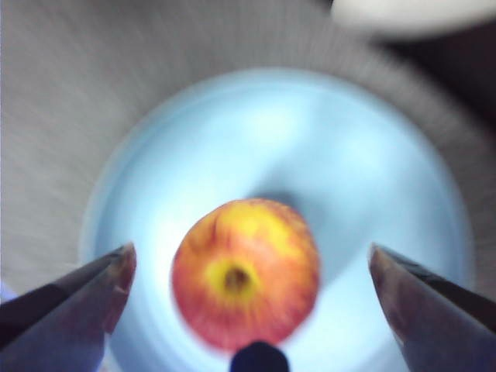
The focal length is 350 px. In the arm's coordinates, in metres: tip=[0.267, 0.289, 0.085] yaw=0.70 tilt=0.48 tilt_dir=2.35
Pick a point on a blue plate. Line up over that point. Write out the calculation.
Blue plate: at (372, 178)
Going straight down, the gripper lands at: (253, 252)
Offset right in the image ≈ 0.066 m
Offset up in the image ≈ 0.038 m
Image right, in the arm's axes = (cos(yaw), sin(yaw)) = (cos(0.70), sin(0.70)) = (0.765, 0.644)
Image up, in the arm's axes = (-sin(yaw), cos(yaw)) = (-0.644, 0.765)
Move = offset right × image right + offset up × image up = 0.066 × (0.765, 0.644) + 0.038 × (-0.644, 0.765) = (0.026, 0.072) m
New position = tip + move = (0.267, 0.289) + (0.026, 0.072) = (0.293, 0.361) m
Distance to move = √(0.026² + 0.072²) = 0.077 m
Lined up already (within 0.02 m)? 0.077 ≥ 0.02, so no
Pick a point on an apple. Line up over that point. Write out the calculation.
Apple: at (244, 271)
Going straight down, the gripper lands at: (253, 252)
Offset right in the image ≈ -0.004 m
Offset up in the image ≈ -0.007 m
Image right, in the arm's axes = (cos(yaw), sin(yaw)) = (cos(0.70), sin(0.70)) = (0.765, 0.644)
Image up, in the arm's axes = (-sin(yaw), cos(yaw)) = (-0.644, 0.765)
Move = offset right × image right + offset up × image up = -0.004 × (0.765, 0.644) + (-0.007) × (-0.644, 0.765) = (0.001, -0.008) m
New position = tip + move = (0.267, 0.289) + (0.001, -0.008) = (0.268, 0.281) m
Distance to move = √(0.001² + (-0.008)²) = 0.008 m
Lined up already (within 0.02 m)? 0.008 < 0.02, so yes
